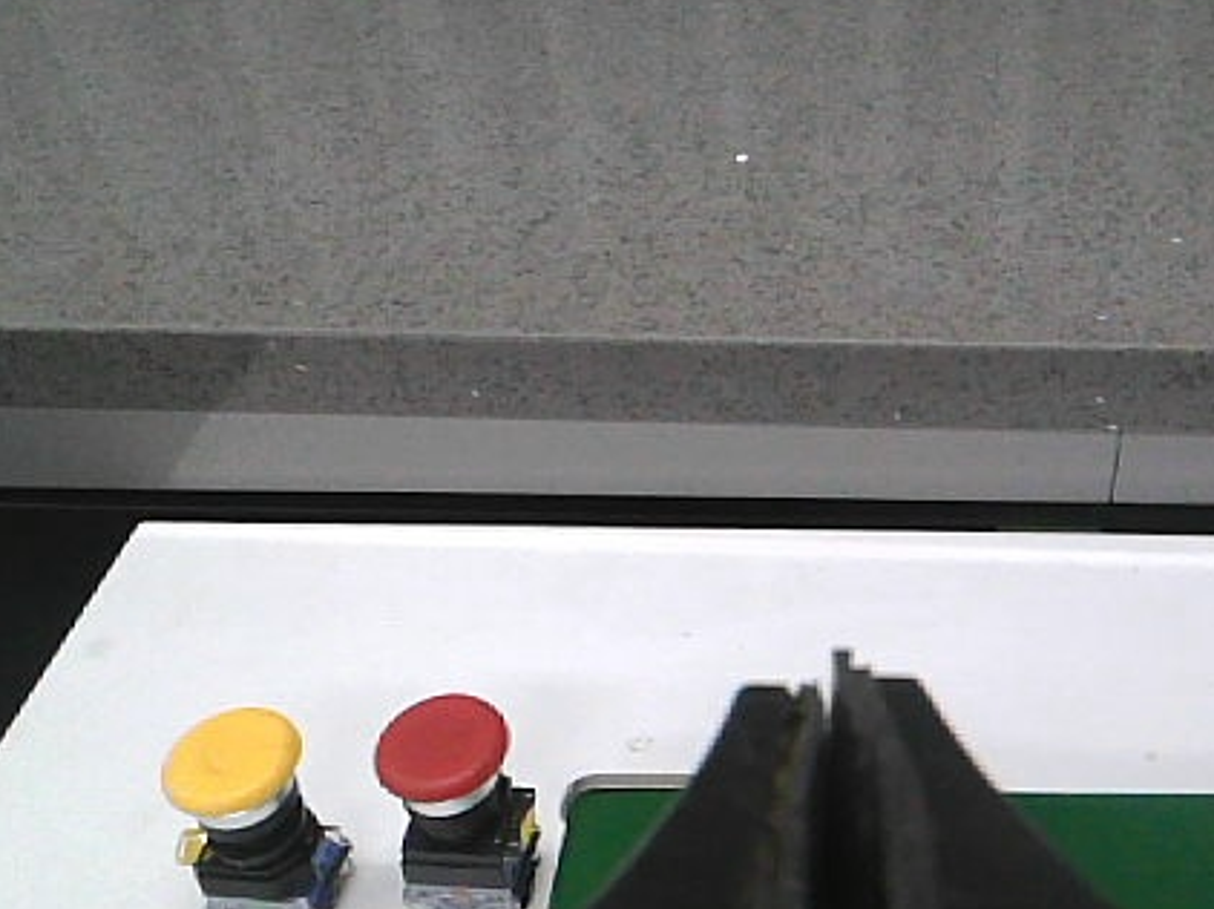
Report the depth value at the red button. Report lengths in inches.

~16.4 inches

Looking at the red button, how wide is it? Report lengths in inches.

~1.5 inches

